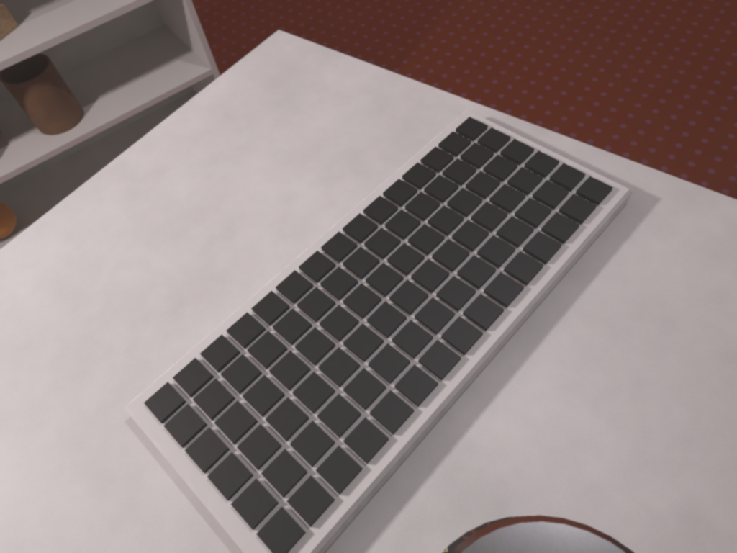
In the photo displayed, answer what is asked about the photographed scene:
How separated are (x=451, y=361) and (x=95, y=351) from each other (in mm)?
215

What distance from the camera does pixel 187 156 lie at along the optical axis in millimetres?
422

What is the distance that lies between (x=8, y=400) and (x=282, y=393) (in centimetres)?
16.9

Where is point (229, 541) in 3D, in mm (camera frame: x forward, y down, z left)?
(265, 128, 67)

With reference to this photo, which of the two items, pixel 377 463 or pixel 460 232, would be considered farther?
pixel 460 232

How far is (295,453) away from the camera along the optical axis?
27.1 cm

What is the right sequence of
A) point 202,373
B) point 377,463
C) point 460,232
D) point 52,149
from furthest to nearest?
point 52,149, point 460,232, point 202,373, point 377,463

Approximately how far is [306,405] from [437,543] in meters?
0.09

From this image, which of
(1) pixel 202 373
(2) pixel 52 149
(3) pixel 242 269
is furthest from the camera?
(2) pixel 52 149

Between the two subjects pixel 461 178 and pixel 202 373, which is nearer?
pixel 202 373

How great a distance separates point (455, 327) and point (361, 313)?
0.05 meters

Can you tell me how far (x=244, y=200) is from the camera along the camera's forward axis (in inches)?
15.35

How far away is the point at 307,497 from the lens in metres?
0.26

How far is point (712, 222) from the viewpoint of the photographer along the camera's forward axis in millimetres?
338

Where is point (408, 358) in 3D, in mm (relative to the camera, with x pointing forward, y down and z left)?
(294, 44, -21)

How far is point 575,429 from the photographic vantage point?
27.7 centimetres

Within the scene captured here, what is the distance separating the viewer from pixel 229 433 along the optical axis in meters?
0.28

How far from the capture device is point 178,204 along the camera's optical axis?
395 mm

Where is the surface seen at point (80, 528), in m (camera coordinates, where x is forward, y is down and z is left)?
(0.276, 0.127, 0.146)

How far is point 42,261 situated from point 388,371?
0.26 metres

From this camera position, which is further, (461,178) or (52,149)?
(52,149)

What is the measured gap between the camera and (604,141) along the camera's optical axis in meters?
1.49

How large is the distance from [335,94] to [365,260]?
7.18 inches
